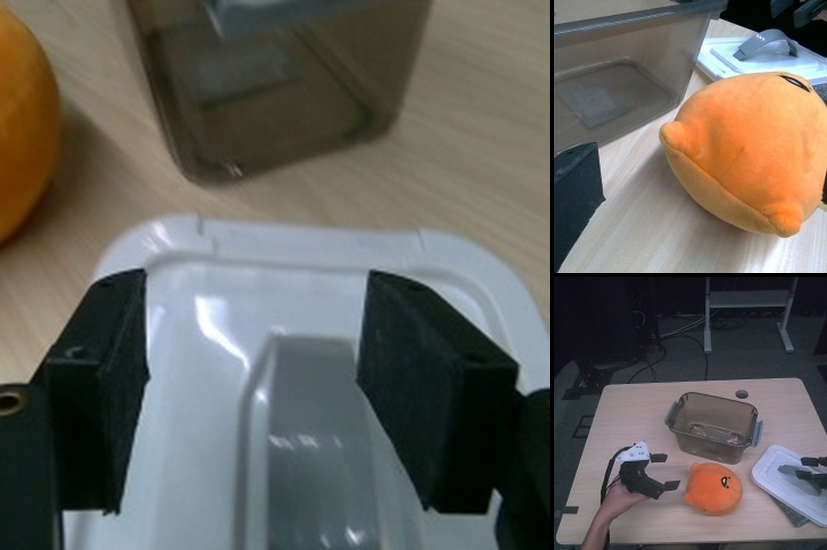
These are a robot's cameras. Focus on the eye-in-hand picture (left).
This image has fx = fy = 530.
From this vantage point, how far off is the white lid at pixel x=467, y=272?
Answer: 223 mm
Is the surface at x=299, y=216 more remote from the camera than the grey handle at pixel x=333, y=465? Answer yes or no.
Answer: Yes
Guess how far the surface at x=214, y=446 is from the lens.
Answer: 164 mm
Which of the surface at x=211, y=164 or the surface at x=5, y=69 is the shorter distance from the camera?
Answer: The surface at x=5, y=69
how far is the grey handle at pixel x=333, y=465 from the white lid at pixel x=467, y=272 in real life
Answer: 101 mm
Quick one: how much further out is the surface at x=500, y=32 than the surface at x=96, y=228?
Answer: 104 mm
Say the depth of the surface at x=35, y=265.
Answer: 246 mm
